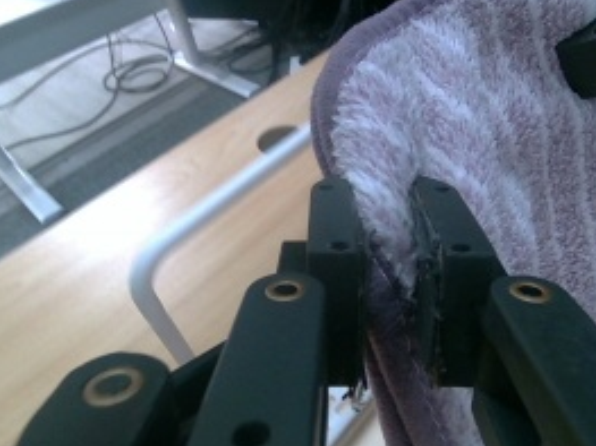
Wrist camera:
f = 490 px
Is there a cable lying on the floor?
yes, a coiled one
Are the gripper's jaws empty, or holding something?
holding something
How far does the white bent metal bar at (196, 218) lie from the point of view of this shot? Reply in plain English.
The white bent metal bar at (196, 218) appears at a camera distance of 431 mm.
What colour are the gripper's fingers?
The gripper's fingers are black.
